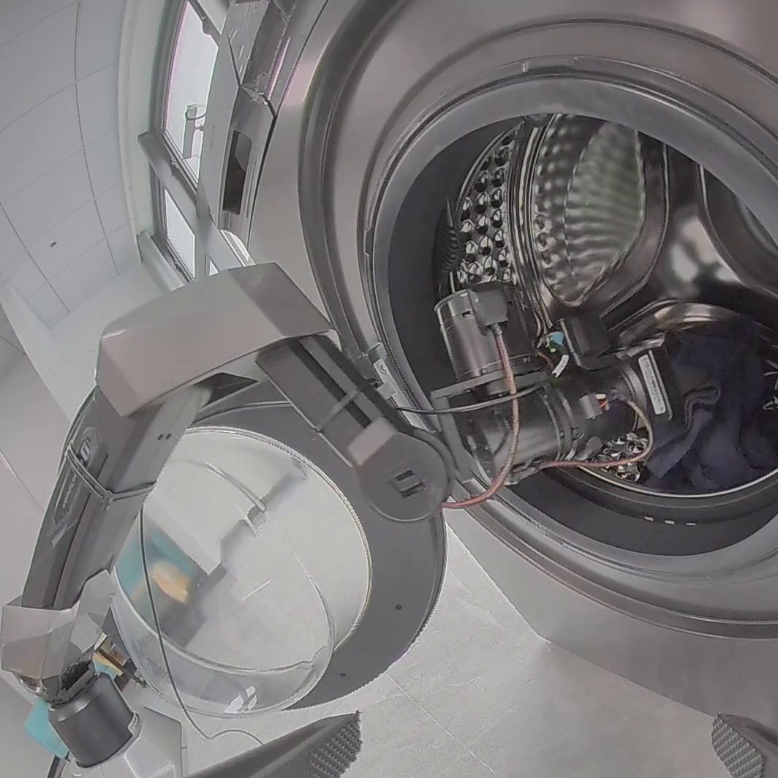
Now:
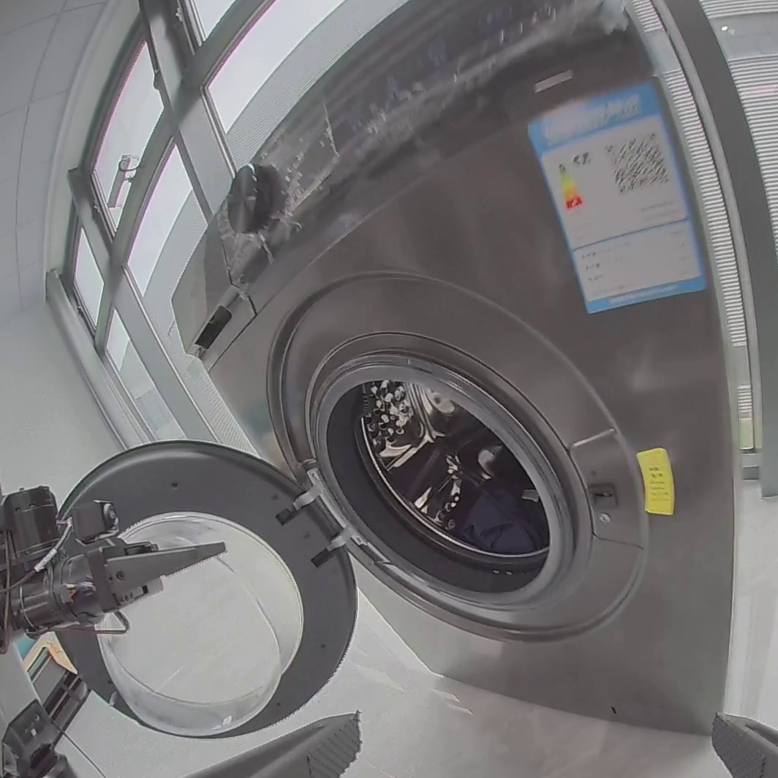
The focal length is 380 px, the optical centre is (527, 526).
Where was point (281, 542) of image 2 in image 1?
[336, 463]
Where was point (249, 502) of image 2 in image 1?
[290, 411]
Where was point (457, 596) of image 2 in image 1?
[595, 554]
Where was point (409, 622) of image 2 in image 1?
[515, 578]
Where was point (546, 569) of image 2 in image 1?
out of view
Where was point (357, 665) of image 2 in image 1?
[452, 615]
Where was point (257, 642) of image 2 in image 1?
[301, 601]
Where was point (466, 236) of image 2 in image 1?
out of view
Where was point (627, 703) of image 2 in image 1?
out of view
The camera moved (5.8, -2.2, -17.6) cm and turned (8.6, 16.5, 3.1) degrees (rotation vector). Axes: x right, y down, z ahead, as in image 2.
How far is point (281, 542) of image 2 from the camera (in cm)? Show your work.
Match in image 1: (336, 463)
Lens distortion: too large to triangulate
Estimated depth ≈ 44.4 cm
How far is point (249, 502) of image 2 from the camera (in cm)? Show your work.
Match in image 1: (290, 411)
Lens distortion: too large to triangulate
Estimated depth ≈ 40.7 cm
